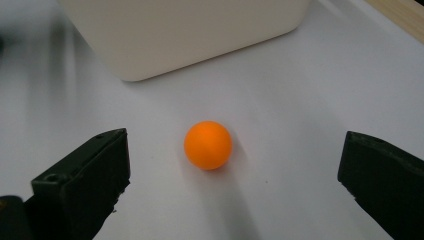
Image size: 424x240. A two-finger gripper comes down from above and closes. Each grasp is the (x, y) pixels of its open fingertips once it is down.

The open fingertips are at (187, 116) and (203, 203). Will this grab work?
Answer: Yes

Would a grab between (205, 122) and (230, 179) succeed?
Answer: Yes

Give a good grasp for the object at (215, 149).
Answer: [[174, 158], [243, 145]]

